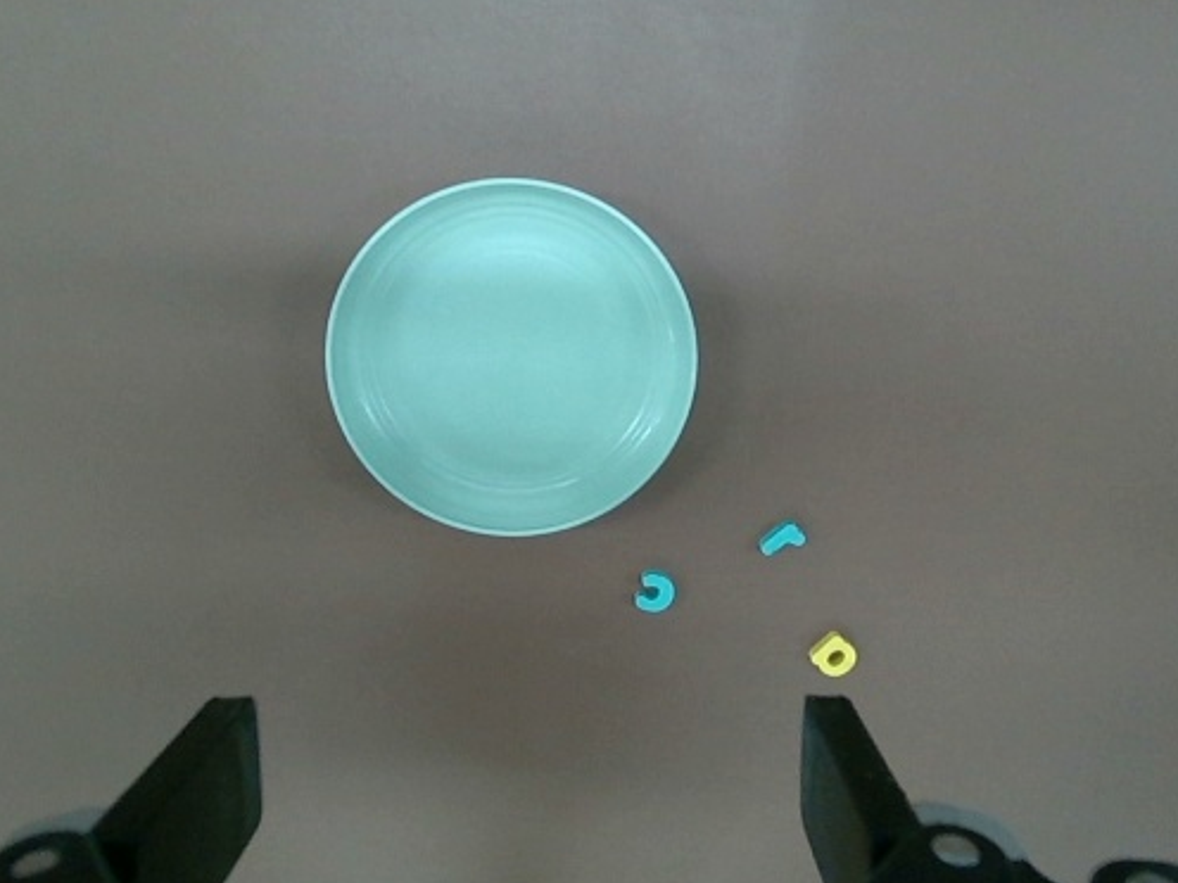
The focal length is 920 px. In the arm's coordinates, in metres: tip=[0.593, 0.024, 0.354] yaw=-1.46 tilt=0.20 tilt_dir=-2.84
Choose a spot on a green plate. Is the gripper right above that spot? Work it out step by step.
Green plate: pixel (514, 328)
Going straight down, the gripper lands at: (546, 301)
Error right in the picture ≈ -0.018 m
Error up in the picture ≈ -0.015 m
Picture right, in the arm's axes = (cos(yaw), sin(yaw)) = (cos(-1.46), sin(-1.46)) = (0.111, -0.994)
Picture up, in the arm's axes = (-sin(yaw), cos(yaw)) = (0.994, 0.111)
Move = error right × picture right + error up × picture up = -0.018 × (0.111, -0.994) + (-0.015) × (0.994, 0.111) = (-0.017, 0.016) m
Target = tip + move = (0.593, 0.024) + (-0.017, 0.016) = (0.576, 0.040) m
Length of the move = √((-0.017)² + 0.016²) = 0.023 m
Lined up (within 0.02 m)? 0.023 ≥ 0.02, so no
